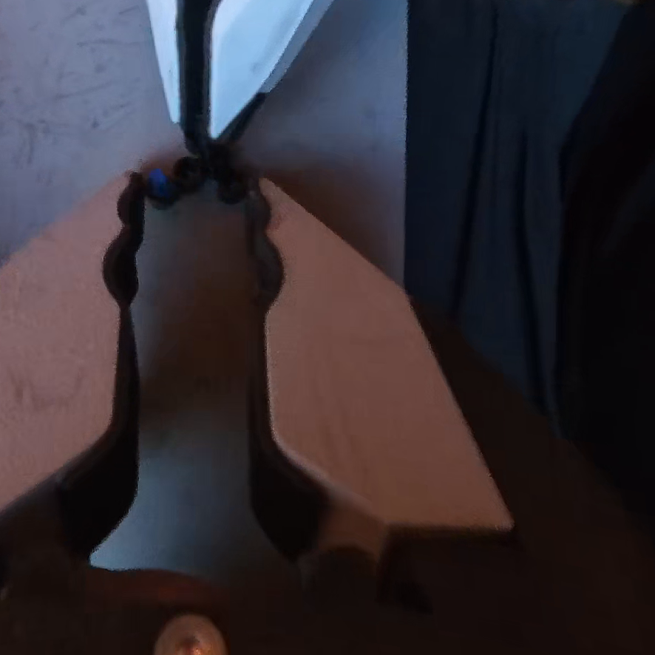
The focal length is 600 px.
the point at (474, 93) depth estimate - 269 mm
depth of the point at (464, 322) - 257 mm
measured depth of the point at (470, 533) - 72 mm
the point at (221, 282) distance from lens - 147 mm
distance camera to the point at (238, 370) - 147 mm
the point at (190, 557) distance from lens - 141 mm
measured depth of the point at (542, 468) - 80 mm
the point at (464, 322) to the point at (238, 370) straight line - 134 mm
